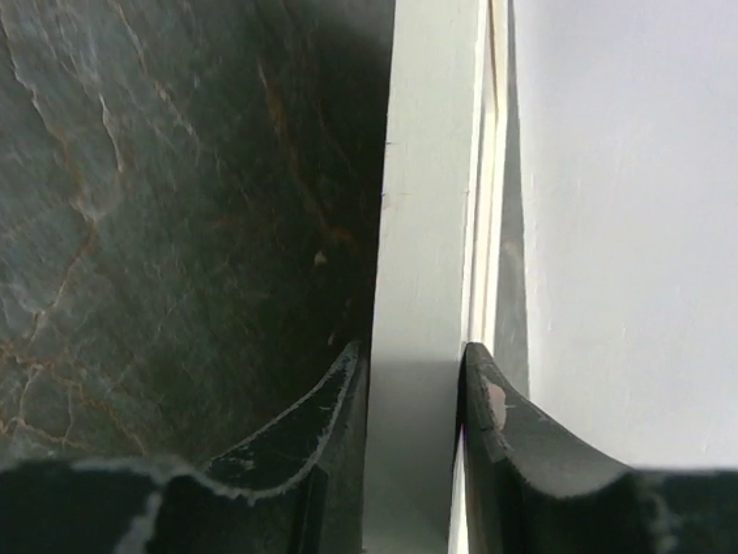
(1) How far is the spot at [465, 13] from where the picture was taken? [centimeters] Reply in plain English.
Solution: The spot at [465, 13] lies at roughly 12.8 centimeters from the camera.
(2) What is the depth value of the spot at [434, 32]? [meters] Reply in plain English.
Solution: The spot at [434, 32] lies at roughly 0.129 meters from the camera.
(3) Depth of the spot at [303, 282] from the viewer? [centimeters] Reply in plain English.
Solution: Seen from the camera, the spot at [303, 282] lies at a depth of 29.8 centimeters.
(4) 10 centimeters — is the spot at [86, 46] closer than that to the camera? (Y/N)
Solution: N
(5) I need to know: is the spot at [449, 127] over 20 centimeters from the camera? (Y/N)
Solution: N
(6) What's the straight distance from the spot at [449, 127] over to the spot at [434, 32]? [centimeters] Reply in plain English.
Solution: The direct distance between the spot at [449, 127] and the spot at [434, 32] works out to 2.3 centimeters.
